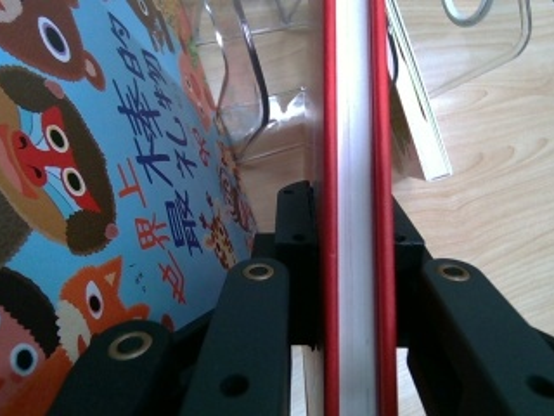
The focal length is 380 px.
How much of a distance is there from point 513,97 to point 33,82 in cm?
43.6

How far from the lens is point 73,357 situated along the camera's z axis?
0.250 ft

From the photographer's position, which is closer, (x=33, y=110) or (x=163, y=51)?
(x=33, y=110)

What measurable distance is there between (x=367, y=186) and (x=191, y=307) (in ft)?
0.29

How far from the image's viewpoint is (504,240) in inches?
14.62

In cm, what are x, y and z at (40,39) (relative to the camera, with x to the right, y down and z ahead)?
(-6.1, -4.4, 9.9)

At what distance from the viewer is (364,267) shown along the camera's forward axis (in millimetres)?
71

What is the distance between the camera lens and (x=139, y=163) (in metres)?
0.13

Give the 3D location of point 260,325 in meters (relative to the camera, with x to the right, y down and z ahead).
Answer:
(-0.003, 0.019, 0.060)

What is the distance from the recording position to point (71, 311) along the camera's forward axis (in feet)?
0.26

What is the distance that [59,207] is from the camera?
86 millimetres

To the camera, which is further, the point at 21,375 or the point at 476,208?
the point at 476,208

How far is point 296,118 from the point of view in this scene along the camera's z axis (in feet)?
1.06

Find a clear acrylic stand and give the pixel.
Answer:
(248, 78)

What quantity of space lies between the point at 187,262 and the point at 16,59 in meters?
0.08

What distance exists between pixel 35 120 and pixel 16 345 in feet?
0.16

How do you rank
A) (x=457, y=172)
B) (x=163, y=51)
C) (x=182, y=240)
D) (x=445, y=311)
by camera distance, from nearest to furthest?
(x=445, y=311) → (x=182, y=240) → (x=163, y=51) → (x=457, y=172)

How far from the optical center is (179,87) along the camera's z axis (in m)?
0.21
